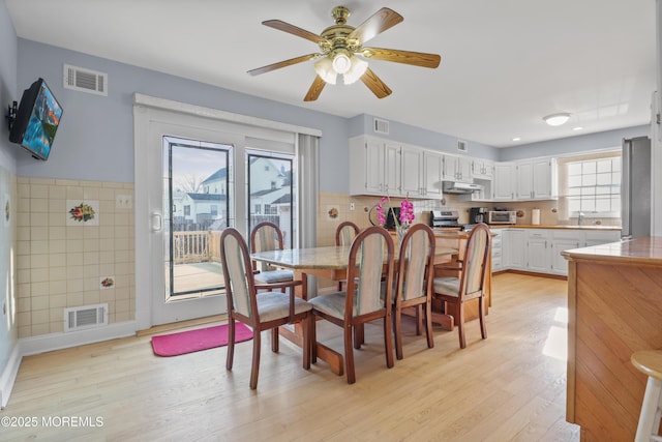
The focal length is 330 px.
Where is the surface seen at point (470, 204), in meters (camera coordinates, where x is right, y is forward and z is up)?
(2.85, 6.67, 0.34)

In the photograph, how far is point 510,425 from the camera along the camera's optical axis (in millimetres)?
1692

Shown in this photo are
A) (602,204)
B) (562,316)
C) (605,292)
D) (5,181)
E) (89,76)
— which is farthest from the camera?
(602,204)

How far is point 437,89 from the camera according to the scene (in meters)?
3.66

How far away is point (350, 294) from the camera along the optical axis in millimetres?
2145

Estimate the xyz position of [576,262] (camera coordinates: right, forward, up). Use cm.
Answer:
(114, 151, -19)

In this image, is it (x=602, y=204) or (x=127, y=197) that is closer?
(x=127, y=197)

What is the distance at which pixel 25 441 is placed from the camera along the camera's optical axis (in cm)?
159

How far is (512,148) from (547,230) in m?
1.93

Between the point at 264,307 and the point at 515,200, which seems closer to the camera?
the point at 264,307

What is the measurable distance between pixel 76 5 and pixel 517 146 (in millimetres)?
7053

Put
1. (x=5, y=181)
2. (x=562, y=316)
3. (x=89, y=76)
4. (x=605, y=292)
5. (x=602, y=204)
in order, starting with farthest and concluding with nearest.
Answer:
1. (x=602, y=204)
2. (x=562, y=316)
3. (x=89, y=76)
4. (x=5, y=181)
5. (x=605, y=292)

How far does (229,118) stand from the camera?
3570mm

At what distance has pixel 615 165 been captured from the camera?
567 centimetres

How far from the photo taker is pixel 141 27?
96.7 inches

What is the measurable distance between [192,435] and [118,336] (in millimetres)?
1804

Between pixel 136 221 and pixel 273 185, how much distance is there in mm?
1648

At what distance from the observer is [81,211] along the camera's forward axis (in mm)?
2801

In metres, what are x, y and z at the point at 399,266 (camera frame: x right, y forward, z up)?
(0.51, 2.41, -0.34)

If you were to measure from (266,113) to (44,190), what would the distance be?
2.27 meters

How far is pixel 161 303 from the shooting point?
322cm

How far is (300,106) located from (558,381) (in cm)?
380

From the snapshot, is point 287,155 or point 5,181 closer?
point 5,181
